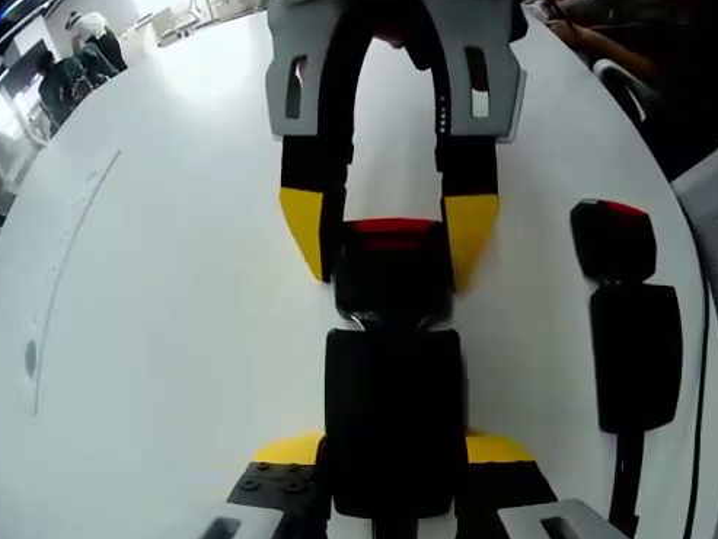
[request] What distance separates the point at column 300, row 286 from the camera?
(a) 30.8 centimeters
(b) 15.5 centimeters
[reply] b
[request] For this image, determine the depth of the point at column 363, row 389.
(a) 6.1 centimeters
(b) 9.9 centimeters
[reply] b
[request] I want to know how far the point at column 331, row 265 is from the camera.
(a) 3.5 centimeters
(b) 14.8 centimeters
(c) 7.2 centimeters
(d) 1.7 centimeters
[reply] b
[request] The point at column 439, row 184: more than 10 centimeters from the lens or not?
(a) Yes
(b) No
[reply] a
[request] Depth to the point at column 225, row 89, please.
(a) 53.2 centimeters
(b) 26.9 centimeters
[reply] b
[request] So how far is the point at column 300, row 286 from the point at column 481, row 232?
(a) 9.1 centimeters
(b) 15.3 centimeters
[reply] a
